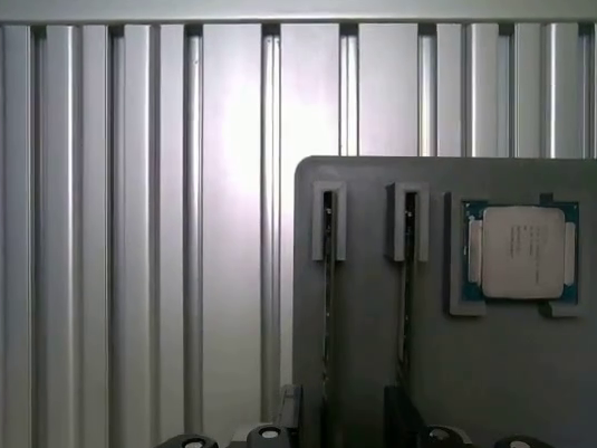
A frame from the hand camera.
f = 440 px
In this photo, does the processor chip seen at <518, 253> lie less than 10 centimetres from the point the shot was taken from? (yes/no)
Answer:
no
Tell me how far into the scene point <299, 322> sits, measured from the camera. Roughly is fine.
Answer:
21 centimetres from the camera.
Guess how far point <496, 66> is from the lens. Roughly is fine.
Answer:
The camera is 22 centimetres from point <496, 66>.
